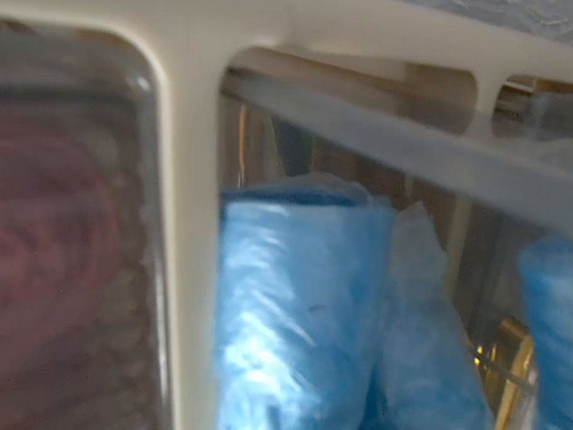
1. What's the distance to point (145,420) from the camera position? (in millimetres) Roughly is fine. Say it as you would aloud.
eighty-four millimetres
2. Point (50,172) is how far from the camera? (in millimetres) Roughly is fine. Say it as you would aloud.
sixty-five millimetres
3. Tell me if point (229,221) is beyond 170 millimetres from the camera.
nope
